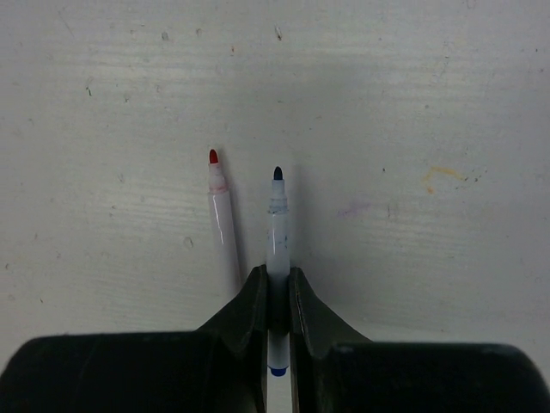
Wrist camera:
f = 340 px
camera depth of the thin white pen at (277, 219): 13 centimetres
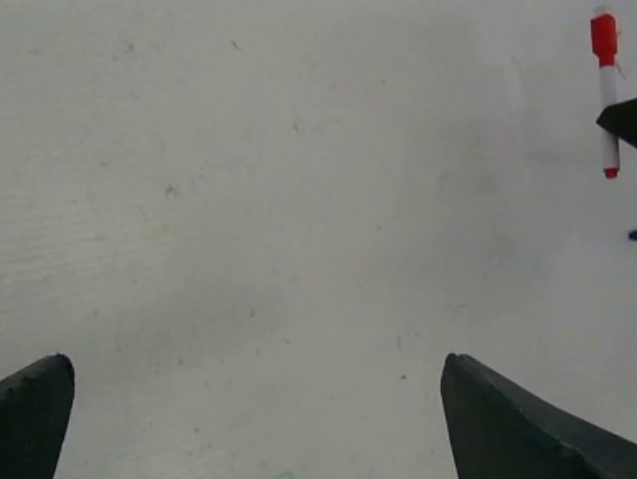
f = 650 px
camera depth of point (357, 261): 36 centimetres
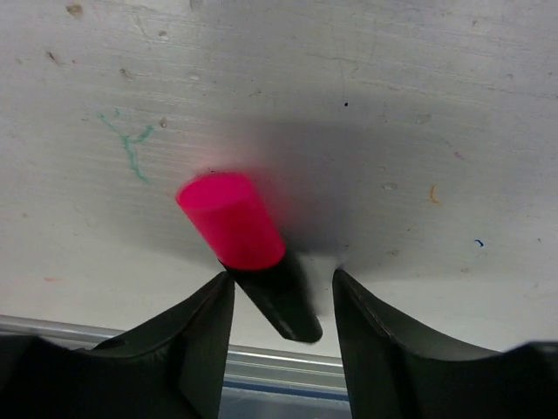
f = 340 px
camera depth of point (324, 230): 13 centimetres
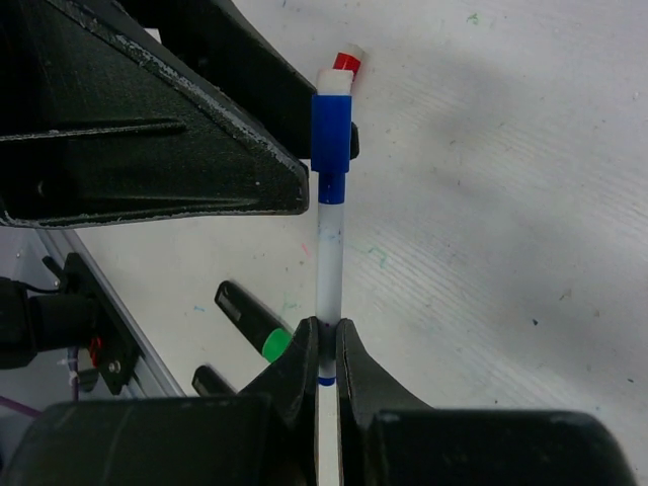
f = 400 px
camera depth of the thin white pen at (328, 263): 13 centimetres
